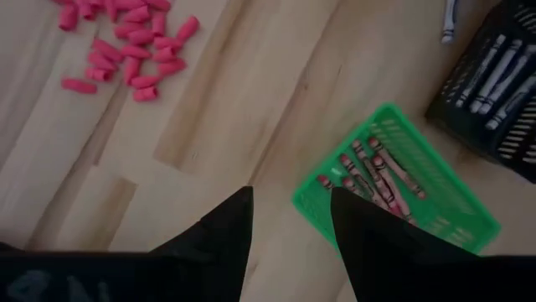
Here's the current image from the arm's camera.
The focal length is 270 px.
Compared with the spot now at the image centre, does the grey-white crayon at (x=516, y=44) slip out of the picture earlier or later when the camera turns right?
=> Later
Loading items starting from the right side of the image, is the grey-white crayon at (x=516, y=44) loaded after or before the maroon crayon at (x=374, y=143)?
=> Before
